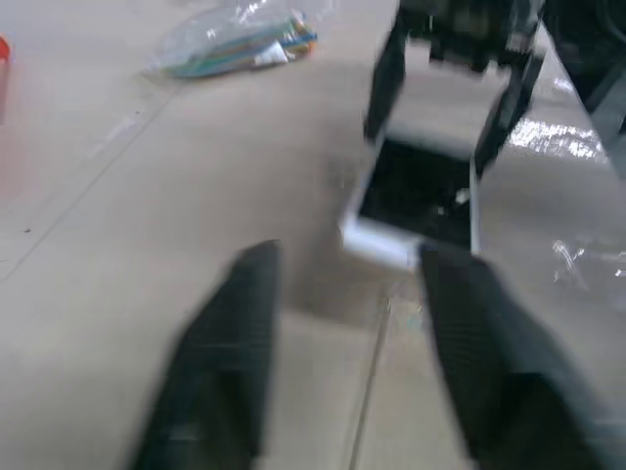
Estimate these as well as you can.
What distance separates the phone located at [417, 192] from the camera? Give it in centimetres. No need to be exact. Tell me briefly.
The phone located at [417, 192] sits about 21 cm away.
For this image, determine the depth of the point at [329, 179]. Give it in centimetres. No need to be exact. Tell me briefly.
I'd estimate 28 cm.
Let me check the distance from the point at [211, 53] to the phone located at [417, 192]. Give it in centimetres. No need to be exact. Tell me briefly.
27 cm or so.
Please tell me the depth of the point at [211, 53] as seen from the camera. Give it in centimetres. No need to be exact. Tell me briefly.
About 37 cm from the camera.
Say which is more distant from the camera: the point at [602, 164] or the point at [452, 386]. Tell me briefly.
I think the point at [602, 164].
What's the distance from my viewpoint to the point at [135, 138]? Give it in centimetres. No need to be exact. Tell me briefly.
30 cm from the camera.
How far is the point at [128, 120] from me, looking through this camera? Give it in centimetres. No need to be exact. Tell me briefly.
Looks like 31 cm.
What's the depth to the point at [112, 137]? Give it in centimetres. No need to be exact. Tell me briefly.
Roughly 30 cm from the viewpoint.
